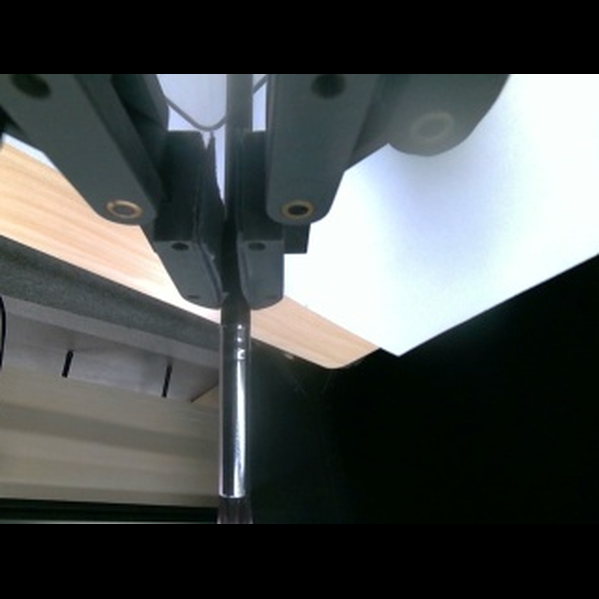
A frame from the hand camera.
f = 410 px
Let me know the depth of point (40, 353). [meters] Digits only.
1.576
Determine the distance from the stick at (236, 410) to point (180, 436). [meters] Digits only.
1.513
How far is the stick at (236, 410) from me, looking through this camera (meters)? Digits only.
0.084
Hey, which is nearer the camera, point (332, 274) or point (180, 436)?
point (332, 274)
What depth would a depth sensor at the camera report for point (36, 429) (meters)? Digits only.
1.131
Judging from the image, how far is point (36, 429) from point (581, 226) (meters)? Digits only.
1.344
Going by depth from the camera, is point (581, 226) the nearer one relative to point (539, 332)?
yes
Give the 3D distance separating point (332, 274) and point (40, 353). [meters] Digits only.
1.624
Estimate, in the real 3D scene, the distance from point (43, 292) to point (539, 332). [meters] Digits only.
1.398
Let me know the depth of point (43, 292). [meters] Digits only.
1.303
